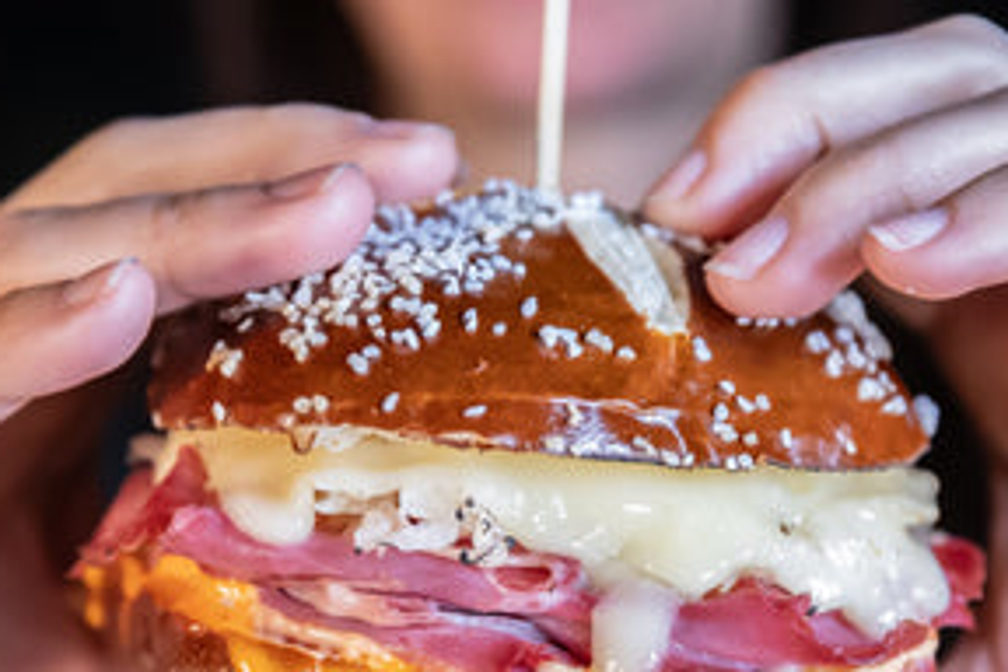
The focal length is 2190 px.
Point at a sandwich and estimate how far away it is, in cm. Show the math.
Pixel: (530, 533)
Edges: (117, 498), (978, 575)
Span in pixels = sqrt((978 - 117)^2 + (575 - 498)^2) = 864 px
Physical span ≈ 12.0 cm
Distance from the camera = focal length * physical span / span in pixels = 2190 * 12.0 / 864 = 30.4 cm
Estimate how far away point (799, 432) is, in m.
0.300
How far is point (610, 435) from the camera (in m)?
0.287
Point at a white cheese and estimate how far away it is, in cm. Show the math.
Pixel: (607, 512)
Edges: (159, 463), (936, 561)
Span in pixels = sqrt((936 - 159)^2 + (561 - 463)^2) = 783 px
Physical span ≈ 11.0 cm
Distance from the camera = focal length * physical span / span in pixels = 2190 * 11.0 / 783 = 30.8 cm
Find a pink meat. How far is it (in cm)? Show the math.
Pixel: (505, 600)
Edges: (92, 544), (932, 670)
Span in pixels = sqrt((932 - 92)^2 + (670 - 544)^2) = 849 px
Physical span ≈ 11.9 cm
Distance from the camera = focal length * physical span / span in pixels = 2190 * 11.9 / 849 = 30.7 cm
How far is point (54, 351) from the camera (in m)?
0.273
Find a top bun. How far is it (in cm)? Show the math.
Pixel: (537, 351)
Edges: (159, 323), (929, 407)
Span in pixels = sqrt((929 - 159)^2 + (407 - 323)^2) = 775 px
Physical span ≈ 10.6 cm
Distance from the camera = focal length * physical span / span in pixels = 2190 * 10.6 / 775 = 30.0 cm
